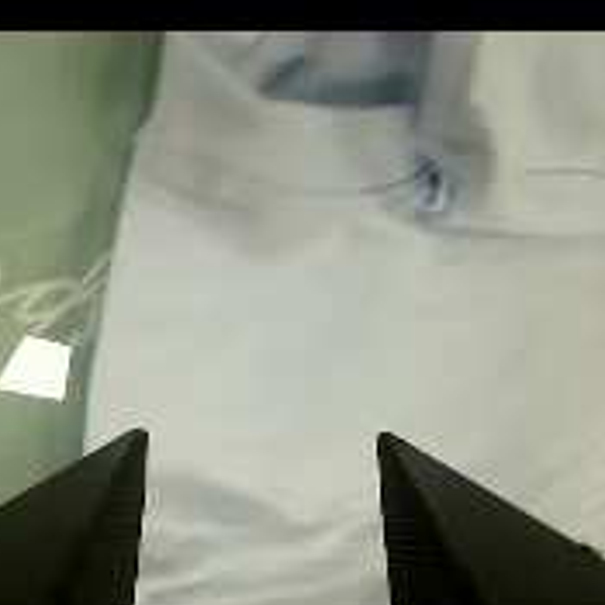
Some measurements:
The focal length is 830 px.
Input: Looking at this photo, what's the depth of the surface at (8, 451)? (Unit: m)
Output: 0.235 meters
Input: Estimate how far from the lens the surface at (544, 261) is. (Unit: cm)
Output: 31.3 centimeters
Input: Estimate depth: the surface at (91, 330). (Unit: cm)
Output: 22.7 centimeters
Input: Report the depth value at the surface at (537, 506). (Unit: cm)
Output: 42.6 centimeters
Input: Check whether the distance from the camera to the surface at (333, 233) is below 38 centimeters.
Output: Yes
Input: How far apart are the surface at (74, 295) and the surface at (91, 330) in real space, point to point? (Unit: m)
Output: 0.013 meters
